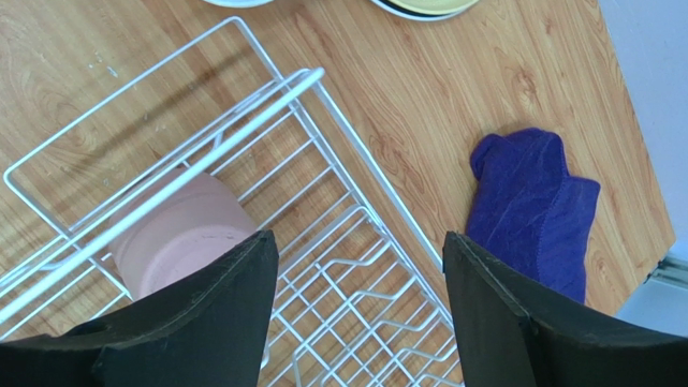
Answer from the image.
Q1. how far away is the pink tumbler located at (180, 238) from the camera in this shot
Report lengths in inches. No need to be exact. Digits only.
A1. 8

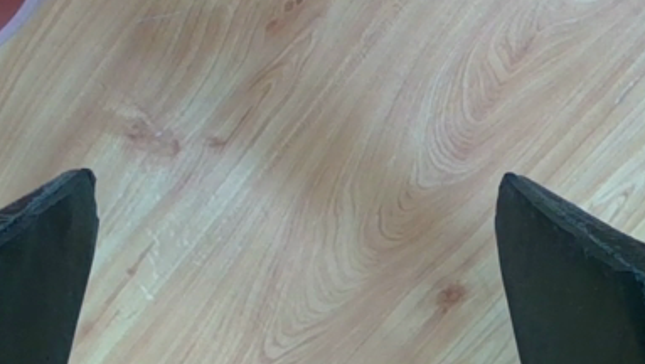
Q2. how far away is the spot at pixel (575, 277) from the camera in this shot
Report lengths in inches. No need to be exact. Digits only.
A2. 4

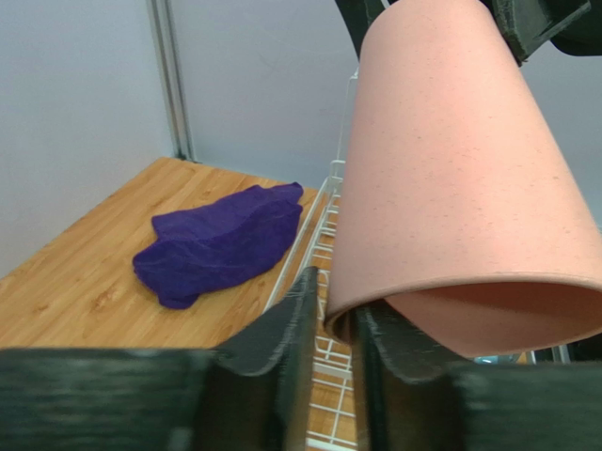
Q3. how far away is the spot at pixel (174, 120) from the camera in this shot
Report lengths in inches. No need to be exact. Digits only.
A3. 34

